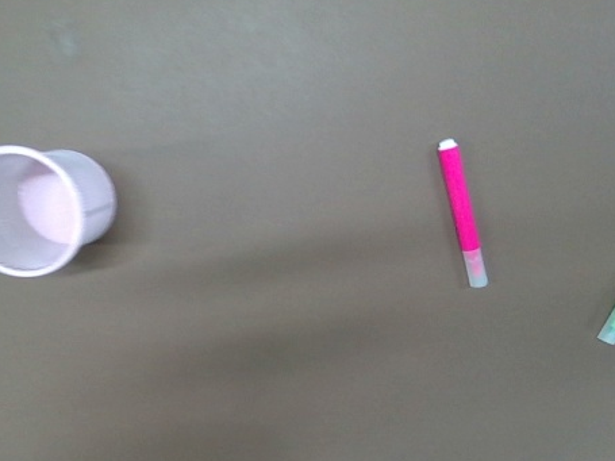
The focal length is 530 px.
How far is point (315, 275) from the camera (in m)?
0.47
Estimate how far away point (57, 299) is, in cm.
47.6
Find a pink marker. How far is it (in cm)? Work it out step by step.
Pixel: (449, 149)
Edges: (446, 140), (478, 287)
Size in pixels = sqrt((478 - 446)^2 + (287 - 140)^2) = 150 px
True size: about 13.3 cm
Distance = focal length * true size / size in pixels = 530 * 13.3 / 150 = 47.0 cm
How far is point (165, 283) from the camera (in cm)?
47.2
